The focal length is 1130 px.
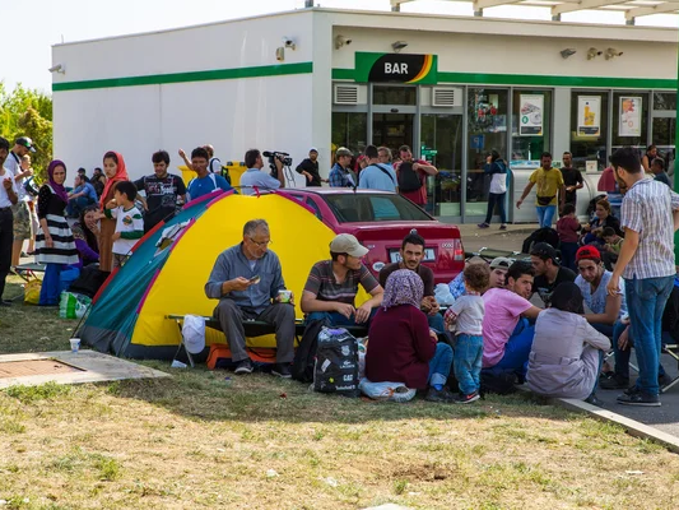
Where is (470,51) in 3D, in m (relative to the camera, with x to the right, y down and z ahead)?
(2.83, -4.38, 24.46)

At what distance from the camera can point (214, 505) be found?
5678mm

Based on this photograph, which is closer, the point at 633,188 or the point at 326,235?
the point at 633,188

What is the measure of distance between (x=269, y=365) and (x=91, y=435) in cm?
272

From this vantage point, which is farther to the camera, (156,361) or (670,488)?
(156,361)

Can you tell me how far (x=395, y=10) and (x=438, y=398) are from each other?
15.9 m

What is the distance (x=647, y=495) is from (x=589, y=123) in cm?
2079

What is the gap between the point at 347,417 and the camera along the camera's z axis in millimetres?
7797

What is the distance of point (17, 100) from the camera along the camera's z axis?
46694 mm

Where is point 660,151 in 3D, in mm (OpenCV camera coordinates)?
(7533, -2436, 26604)

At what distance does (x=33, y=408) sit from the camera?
7.56 meters

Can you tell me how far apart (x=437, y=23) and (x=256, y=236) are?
15026mm

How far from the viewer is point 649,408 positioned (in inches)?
333

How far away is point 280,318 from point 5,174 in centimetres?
479

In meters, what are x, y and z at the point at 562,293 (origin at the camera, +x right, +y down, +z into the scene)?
(1.65, 0.29, 8.40)

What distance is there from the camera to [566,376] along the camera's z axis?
8.37 meters

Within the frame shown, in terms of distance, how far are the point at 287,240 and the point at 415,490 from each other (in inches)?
210

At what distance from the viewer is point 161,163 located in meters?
12.8

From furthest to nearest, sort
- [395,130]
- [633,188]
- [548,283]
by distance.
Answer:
[395,130] → [548,283] → [633,188]

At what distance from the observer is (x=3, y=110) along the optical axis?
4510 cm

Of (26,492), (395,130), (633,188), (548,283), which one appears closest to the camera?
(26,492)

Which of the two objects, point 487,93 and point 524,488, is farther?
point 487,93

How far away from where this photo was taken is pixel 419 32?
23667 millimetres
